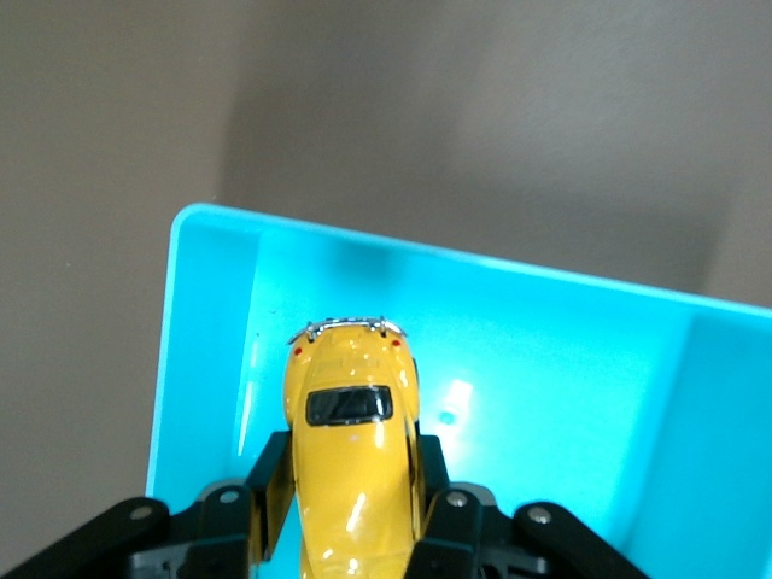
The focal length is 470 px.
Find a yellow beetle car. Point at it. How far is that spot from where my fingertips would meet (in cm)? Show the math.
Where the fingertips would meet: pixel (358, 461), depth ~ 16.4 cm
Yellow beetle car: pixel (350, 379), depth ~ 14.3 cm
Ahead = object depth - fingertip depth = 14.3 - 16.4 = -2.1 cm
Right of the fingertips ~ -0.1 cm
Down from the fingertips ~ -3.3 cm
Straight-line distance = sqrt(ahead**2 + right**2 + down**2) = sqrt((-2.1)**2 + (-0.1)**2 + (-3.3)**2) = 3.9 cm
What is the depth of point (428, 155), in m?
0.302
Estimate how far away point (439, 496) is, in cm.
11.6
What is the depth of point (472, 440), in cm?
33.0
